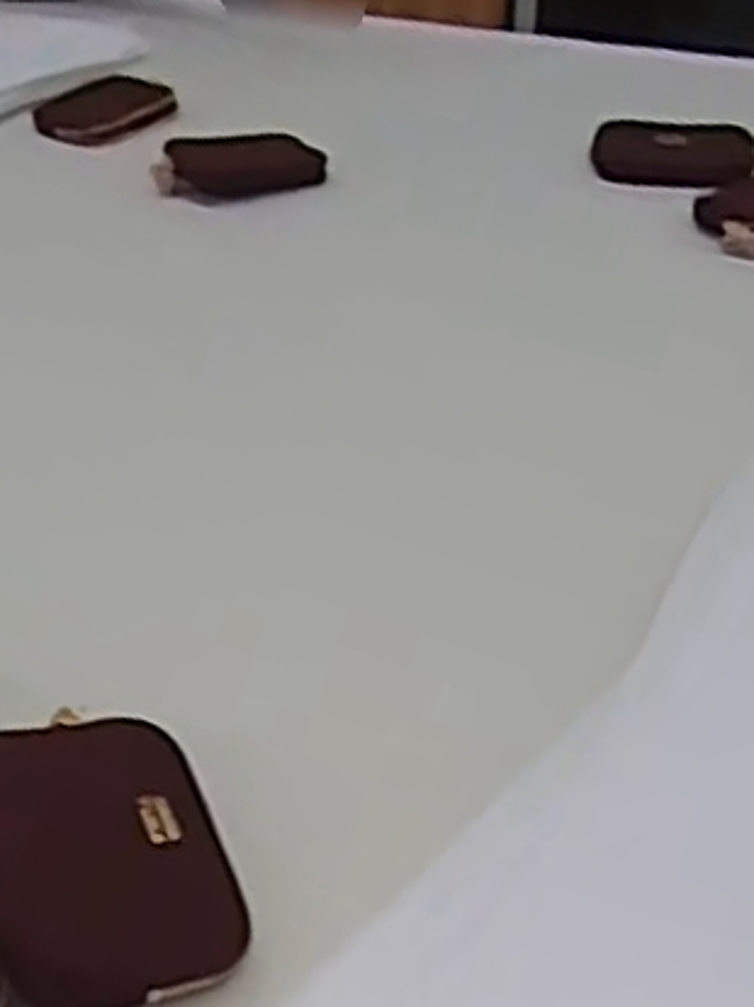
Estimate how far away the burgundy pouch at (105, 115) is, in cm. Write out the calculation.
Edge pixels: (42, 135), (166, 86)
Actual size ≈ 10.8 cm
Size in pixels = √((166 − 42)² + (135 − 86)²) = 133 px
Focal length ≈ 1460 px
Distance = focal length × actual size ÷ size in pixels = 1460 × 10.8 ÷ 133 = 118.6 cm
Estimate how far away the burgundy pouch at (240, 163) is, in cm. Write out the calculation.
Edge pixels: (152, 173), (328, 163)
Actual size ≈ 12.7 cm
Size in pixels = √((328 − 152)² + (173 − 163)²) = 176 px
Distance = focal length × actual size ÷ size in pixels = 1460 × 12.7 ÷ 176 = 105.4 cm
